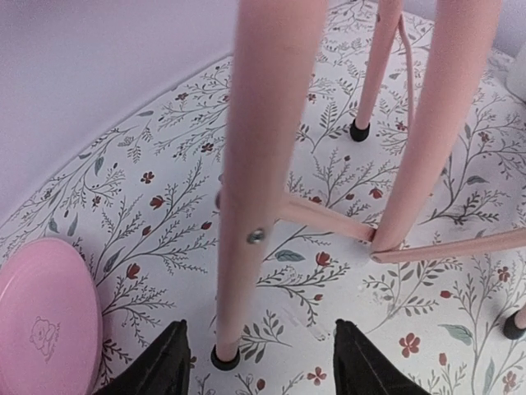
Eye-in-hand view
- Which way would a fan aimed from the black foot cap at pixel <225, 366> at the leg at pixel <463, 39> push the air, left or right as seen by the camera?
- right
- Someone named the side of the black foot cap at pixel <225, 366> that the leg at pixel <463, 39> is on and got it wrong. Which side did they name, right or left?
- left
